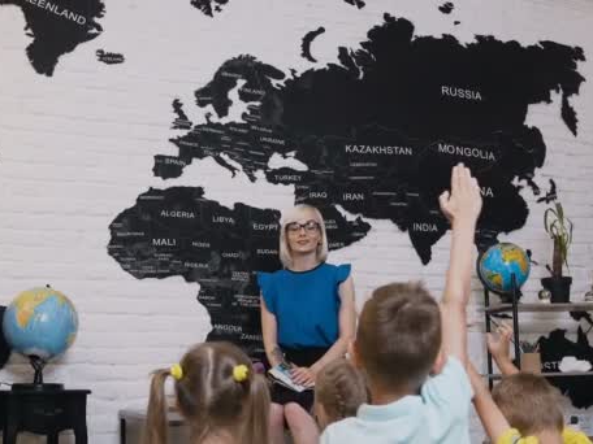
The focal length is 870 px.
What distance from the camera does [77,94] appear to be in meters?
4.16

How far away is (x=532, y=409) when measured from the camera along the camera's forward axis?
219 cm

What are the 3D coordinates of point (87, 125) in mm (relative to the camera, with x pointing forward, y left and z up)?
(4165, 1005, 466)

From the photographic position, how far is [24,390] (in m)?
3.44

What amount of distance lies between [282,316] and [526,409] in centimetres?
190

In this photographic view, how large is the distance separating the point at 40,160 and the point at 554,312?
9.69ft

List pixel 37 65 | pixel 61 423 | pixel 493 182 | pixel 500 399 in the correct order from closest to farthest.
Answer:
1. pixel 500 399
2. pixel 61 423
3. pixel 37 65
4. pixel 493 182

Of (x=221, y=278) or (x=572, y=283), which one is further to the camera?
(x=572, y=283)

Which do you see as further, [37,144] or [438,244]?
[438,244]

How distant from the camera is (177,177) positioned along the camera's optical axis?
14.0ft

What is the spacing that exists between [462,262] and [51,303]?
2378 mm

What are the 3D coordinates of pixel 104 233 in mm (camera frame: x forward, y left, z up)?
(4096, 908, -52)

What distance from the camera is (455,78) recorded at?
5.04 m

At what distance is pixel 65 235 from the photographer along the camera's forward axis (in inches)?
159

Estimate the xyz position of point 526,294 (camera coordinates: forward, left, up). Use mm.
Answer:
(4965, -1307, -411)

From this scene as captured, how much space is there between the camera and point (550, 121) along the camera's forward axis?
5211 mm

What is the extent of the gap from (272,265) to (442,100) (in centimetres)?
146

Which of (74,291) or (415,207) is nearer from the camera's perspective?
(74,291)

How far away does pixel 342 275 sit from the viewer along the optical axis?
4.02 m

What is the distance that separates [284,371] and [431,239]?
4.80 ft

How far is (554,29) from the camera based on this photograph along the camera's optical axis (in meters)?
5.36

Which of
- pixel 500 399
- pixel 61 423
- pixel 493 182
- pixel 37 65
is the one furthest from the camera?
pixel 493 182

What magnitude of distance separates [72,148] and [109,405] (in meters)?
1.22
